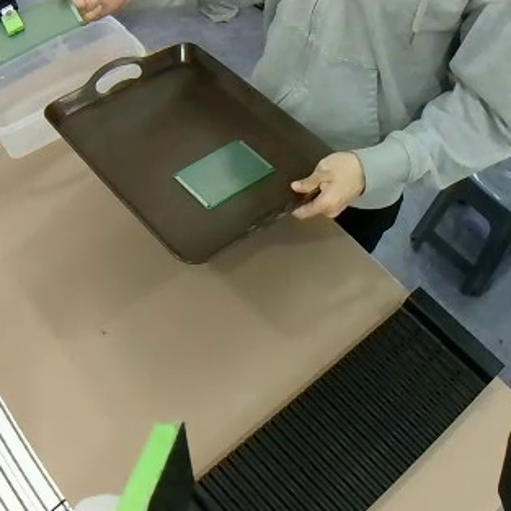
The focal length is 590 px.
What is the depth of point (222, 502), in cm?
71.2
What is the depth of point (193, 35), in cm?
246.7
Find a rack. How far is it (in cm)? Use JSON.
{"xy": [338, 439], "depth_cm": 77.6}
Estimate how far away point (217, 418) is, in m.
0.785
